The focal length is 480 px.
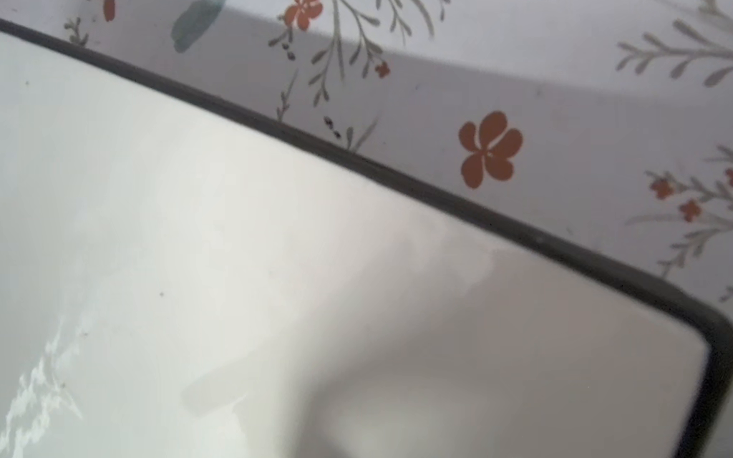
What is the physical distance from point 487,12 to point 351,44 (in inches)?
1.52

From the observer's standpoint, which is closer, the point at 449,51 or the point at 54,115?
the point at 449,51

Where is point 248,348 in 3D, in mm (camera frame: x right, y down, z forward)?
(-27, 26, 117)

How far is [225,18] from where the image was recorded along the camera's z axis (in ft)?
0.52

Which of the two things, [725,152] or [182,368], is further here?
[182,368]

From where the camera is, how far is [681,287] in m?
0.09

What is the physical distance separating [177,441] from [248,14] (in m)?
0.12

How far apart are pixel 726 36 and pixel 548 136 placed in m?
0.04

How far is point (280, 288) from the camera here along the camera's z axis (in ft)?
0.37

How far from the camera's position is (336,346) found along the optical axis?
0.10m

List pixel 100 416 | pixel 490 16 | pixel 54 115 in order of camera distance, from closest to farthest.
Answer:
pixel 490 16
pixel 100 416
pixel 54 115

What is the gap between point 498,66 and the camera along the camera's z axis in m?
0.11

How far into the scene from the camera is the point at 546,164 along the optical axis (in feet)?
0.35

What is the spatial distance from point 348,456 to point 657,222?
0.258ft

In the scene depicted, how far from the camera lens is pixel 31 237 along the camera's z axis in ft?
0.57

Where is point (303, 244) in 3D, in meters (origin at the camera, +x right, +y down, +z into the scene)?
(-0.013, 0.003, 0.111)

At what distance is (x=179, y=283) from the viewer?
13.1 cm

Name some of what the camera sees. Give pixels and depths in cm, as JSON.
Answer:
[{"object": "square white black-edged plate", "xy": [265, 328], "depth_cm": 11.5}]
